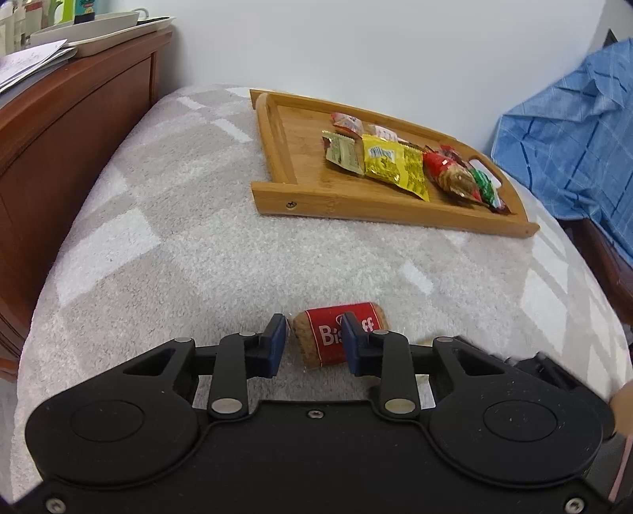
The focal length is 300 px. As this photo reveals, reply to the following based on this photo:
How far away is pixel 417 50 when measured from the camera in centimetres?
49.7

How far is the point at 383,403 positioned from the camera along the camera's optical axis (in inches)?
2.45

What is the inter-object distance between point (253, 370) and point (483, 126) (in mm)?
812

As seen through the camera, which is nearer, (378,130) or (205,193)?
(205,193)

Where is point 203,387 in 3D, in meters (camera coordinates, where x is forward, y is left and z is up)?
(0.134, 0.058, -0.071)

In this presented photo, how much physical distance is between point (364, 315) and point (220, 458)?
12.9 cm

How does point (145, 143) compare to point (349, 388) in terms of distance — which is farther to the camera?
point (145, 143)

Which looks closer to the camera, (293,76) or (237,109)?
(237,109)

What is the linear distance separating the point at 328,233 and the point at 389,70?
1.623 ft

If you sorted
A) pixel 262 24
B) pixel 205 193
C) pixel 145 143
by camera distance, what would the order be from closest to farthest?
pixel 205 193, pixel 145 143, pixel 262 24

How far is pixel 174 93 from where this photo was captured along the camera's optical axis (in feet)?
1.389

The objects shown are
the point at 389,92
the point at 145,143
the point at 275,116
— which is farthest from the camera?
the point at 389,92

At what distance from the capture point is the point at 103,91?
0.762ft

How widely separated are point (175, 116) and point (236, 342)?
37.2 cm

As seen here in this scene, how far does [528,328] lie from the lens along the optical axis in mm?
225

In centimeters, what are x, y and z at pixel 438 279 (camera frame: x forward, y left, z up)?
(23.2, -10.3, -2.5)

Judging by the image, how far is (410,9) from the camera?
1.394 feet

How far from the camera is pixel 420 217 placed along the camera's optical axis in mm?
262

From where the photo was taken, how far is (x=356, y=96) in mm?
573

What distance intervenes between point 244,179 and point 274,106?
6.34 inches

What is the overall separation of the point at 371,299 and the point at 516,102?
0.769m

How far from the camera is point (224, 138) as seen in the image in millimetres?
311

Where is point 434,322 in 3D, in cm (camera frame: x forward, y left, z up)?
(20.2, -8.8, -5.4)
